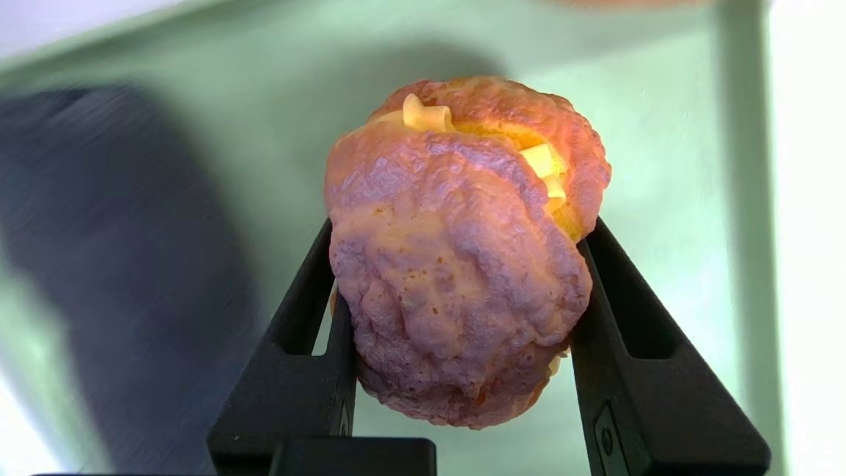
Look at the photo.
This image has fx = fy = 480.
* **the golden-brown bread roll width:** 0.05 m.
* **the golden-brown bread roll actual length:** 0.08 m.
